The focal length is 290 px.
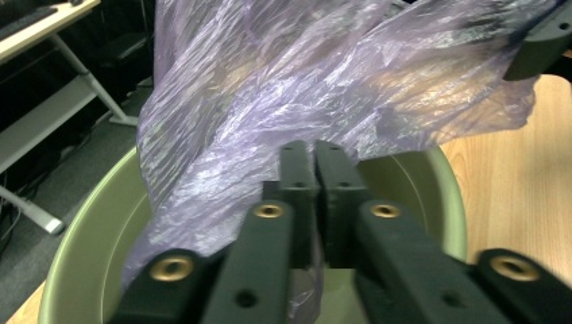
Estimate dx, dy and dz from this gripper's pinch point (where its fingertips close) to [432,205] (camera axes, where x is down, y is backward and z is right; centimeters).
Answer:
(1.4, -2.7, 6.1)

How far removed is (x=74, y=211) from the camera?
1.497 m

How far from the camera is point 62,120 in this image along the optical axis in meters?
1.683

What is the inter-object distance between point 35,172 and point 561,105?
2307 mm

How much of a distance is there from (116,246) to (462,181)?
0.359 metres

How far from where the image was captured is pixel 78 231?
178 millimetres

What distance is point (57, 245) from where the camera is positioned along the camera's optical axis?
1.375m

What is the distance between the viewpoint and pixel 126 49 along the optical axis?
1.707 m

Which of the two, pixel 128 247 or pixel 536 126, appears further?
pixel 536 126

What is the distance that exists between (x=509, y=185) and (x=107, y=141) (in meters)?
2.097

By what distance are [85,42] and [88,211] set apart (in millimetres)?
2133

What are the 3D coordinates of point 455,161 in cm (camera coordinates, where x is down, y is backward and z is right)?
(-0.1, -36.7, 21.3)

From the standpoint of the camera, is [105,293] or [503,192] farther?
[503,192]

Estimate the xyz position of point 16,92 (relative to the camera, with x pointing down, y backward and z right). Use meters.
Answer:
(-0.377, -1.571, -1.455)

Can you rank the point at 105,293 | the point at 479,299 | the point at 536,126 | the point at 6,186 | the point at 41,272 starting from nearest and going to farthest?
the point at 479,299, the point at 105,293, the point at 536,126, the point at 41,272, the point at 6,186

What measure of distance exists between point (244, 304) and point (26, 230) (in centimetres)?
199.9

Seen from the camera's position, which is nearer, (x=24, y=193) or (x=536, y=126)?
(x=536, y=126)

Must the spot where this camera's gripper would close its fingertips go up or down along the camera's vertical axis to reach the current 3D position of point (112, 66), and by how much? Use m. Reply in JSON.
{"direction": "up", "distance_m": 0.566}

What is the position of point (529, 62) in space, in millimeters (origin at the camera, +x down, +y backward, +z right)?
(-33, -96, 80)

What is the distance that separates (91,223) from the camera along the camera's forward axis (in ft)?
0.608

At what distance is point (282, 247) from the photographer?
0.197 ft

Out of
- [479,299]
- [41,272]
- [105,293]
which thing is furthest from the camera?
[41,272]

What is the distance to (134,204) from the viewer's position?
0.214 metres

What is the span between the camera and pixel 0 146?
4.820 ft

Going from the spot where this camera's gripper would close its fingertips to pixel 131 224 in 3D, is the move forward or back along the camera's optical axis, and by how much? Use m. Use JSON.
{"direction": "forward", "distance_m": 0.097}

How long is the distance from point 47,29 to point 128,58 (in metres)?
0.433

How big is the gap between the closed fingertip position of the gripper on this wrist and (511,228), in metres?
0.294
